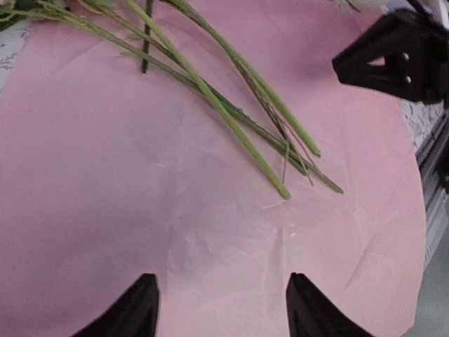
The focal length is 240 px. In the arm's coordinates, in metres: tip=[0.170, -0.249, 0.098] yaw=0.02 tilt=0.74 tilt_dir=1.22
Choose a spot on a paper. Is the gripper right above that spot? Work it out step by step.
Paper: pixel (127, 179)
Going straight down, the gripper lands at: (187, 257)
Offset right in the picture ≈ -0.049 m
Offset up in the picture ≈ 0.059 m
Picture right, in the arm's axes = (cos(yaw), sin(yaw)) = (cos(0.02), sin(0.02)) = (1.000, 0.020)
Picture up, in the arm's axes = (-sin(yaw), cos(yaw)) = (-0.020, 1.000)
Move = offset right × picture right + offset up × picture up = -0.049 × (1.000, 0.020) + 0.059 × (-0.020, 1.000) = (-0.050, 0.058) m
Target = tip + move = (0.170, -0.249) + (-0.050, 0.058) = (0.120, -0.191) m
Distance to move = √((-0.050)² + 0.058²) = 0.077 m
Lined up (within 0.02 m)? 0.077 ≥ 0.02, so no
